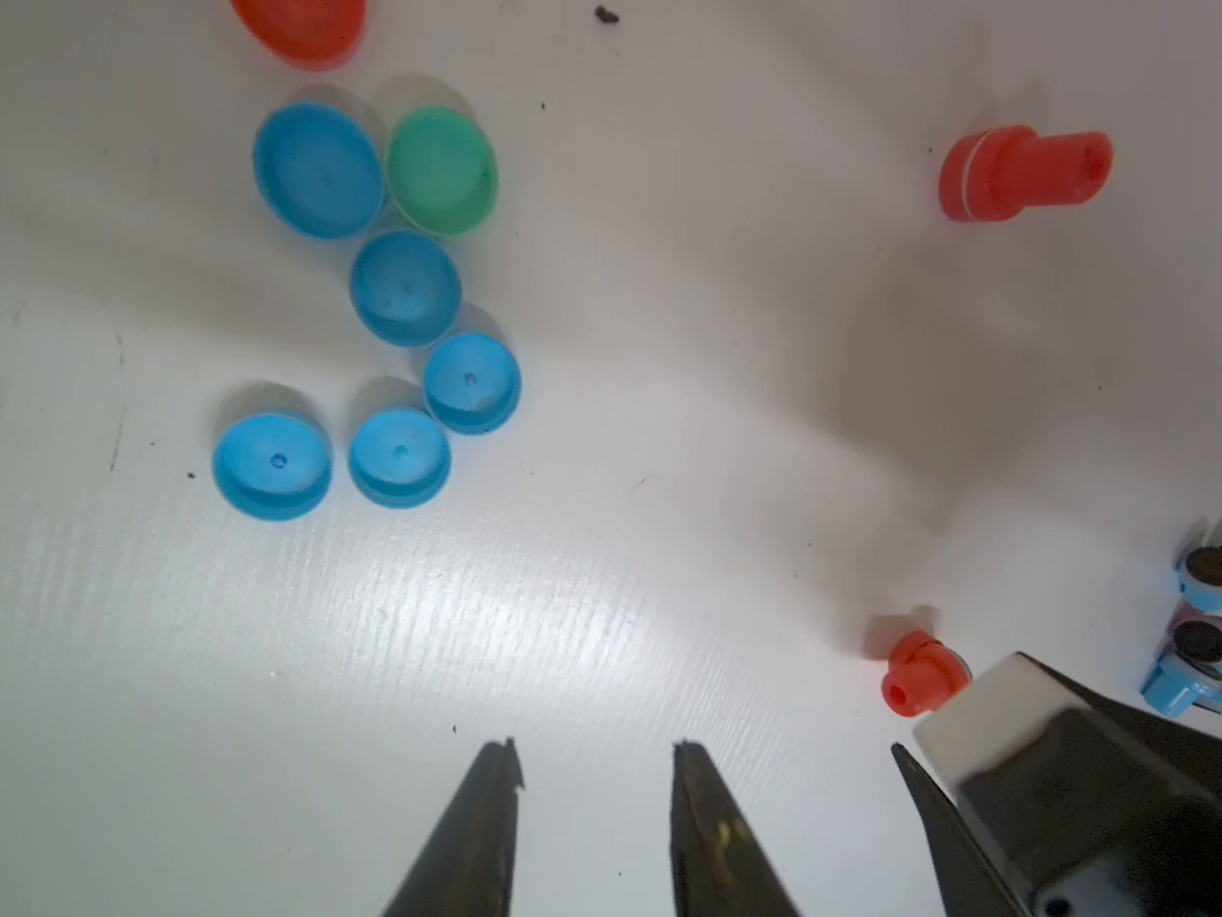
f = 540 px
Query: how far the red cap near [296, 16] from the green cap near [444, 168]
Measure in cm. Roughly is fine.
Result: About 4 cm.
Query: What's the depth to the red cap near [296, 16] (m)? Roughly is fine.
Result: About 0.11 m.
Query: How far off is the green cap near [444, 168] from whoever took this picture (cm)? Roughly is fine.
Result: About 13 cm.
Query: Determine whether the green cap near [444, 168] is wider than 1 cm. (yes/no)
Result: Yes.
